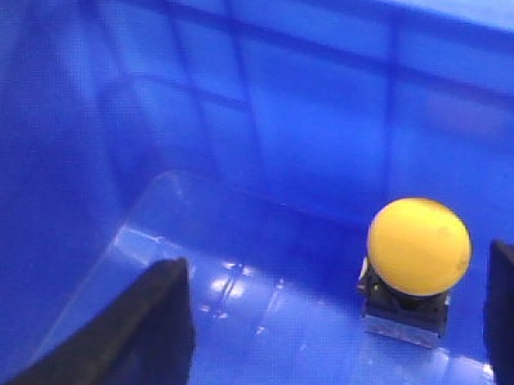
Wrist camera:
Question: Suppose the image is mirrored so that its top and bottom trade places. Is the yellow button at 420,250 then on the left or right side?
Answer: Right

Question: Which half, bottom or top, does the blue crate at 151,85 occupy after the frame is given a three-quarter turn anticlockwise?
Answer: Top

